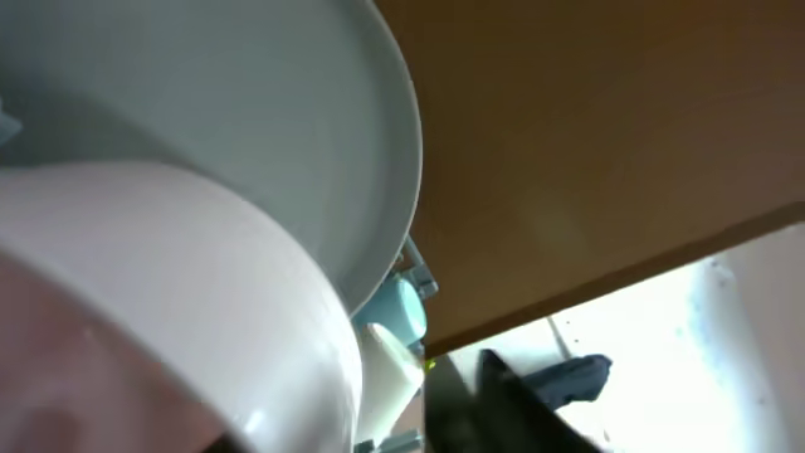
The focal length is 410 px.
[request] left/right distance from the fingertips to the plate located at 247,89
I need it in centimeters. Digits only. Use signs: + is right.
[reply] -6.0
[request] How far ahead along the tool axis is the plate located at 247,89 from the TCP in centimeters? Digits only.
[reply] 9.4
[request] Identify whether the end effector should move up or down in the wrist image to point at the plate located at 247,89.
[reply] up
